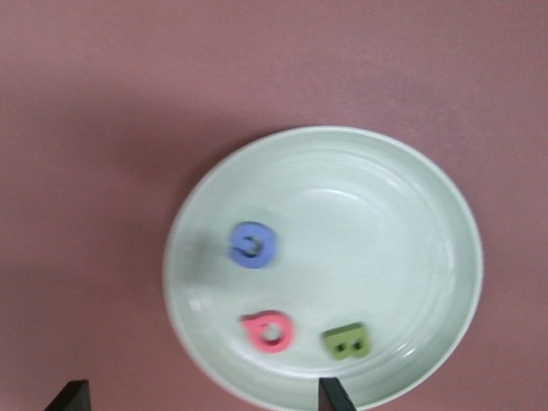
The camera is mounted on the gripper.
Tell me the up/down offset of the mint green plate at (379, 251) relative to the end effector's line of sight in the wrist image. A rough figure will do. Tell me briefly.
0.04 m up in the wrist view.
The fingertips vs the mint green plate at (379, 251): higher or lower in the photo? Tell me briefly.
In the photo, the fingertips appear lower than the mint green plate at (379, 251).
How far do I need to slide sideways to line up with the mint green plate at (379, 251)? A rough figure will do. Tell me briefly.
Approximately 0.11 m to the right.
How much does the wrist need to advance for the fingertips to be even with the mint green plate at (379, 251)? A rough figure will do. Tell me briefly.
About 0.10 m.
